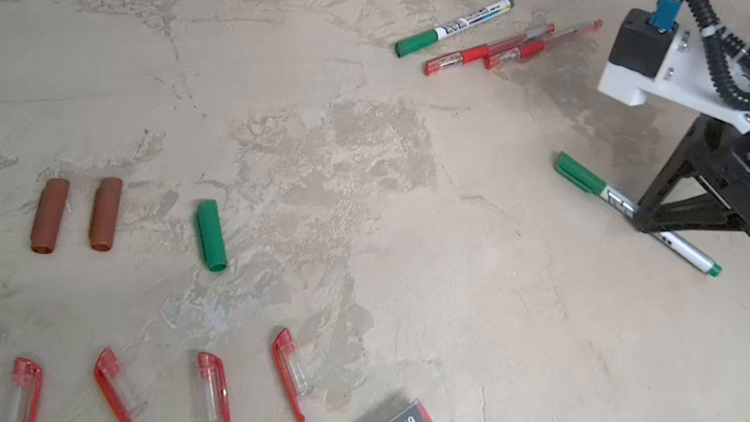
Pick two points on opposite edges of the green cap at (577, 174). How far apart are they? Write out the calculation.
Actual span ≈ 4.2 cm
Opposite edges: (557, 159), (601, 192)
Span in the image = √((601 − 557)² + (192 − 159)²) = 55 px
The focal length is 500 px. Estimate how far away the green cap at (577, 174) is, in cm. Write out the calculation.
Distance = focal length × actual span ÷ span in the image = 500 × 4.2 ÷ 55 = 38.2 cm
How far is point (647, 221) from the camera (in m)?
0.370
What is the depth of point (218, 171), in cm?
33.5
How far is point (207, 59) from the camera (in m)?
0.379
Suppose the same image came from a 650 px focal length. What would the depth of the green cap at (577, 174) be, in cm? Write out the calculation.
Distance = focal length × actual span ÷ span in the image = 650 × 4.2 ÷ 55 = 49.6 cm
